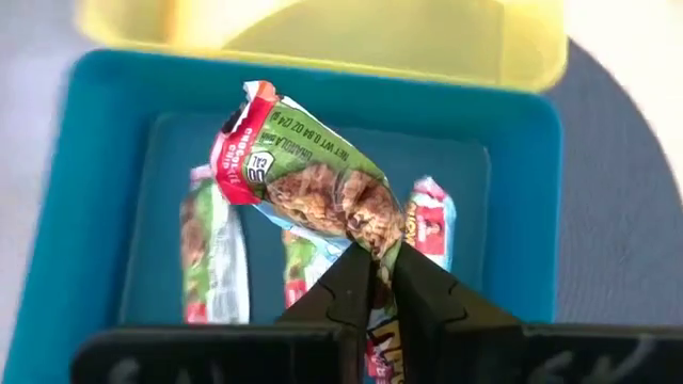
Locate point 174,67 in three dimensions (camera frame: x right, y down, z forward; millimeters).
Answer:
(-94, -71, 189)

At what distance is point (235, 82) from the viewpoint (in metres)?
0.199

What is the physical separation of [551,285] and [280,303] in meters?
0.155

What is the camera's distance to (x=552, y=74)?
0.784 ft

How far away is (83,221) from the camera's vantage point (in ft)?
0.646

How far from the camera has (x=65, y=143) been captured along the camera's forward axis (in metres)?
0.179

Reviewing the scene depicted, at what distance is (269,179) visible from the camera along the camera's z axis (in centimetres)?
9.7

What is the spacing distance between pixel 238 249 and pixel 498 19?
0.785 ft

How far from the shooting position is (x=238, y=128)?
0.100 m

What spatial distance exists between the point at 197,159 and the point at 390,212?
0.612ft

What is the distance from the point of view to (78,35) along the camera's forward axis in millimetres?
253

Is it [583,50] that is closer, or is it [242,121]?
[242,121]

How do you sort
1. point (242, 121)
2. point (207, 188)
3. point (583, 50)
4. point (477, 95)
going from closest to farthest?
point (242, 121) → point (477, 95) → point (207, 188) → point (583, 50)

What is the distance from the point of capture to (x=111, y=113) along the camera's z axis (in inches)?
8.04

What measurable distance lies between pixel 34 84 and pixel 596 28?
0.408 metres

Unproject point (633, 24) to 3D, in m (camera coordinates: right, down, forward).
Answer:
(0.206, -0.123, 0.244)

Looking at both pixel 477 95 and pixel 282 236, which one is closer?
pixel 477 95
